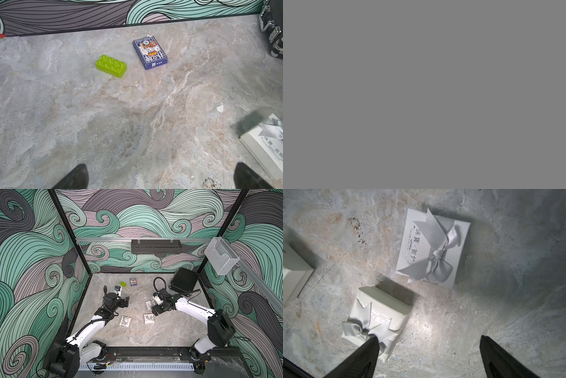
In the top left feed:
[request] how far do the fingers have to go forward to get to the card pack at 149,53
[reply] About 29.8 centimetres, forward only.
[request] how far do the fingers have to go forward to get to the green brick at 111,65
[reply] About 25.5 centimetres, forward only.
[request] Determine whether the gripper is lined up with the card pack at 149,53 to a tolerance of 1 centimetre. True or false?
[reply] false
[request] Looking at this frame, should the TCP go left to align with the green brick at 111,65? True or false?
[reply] true
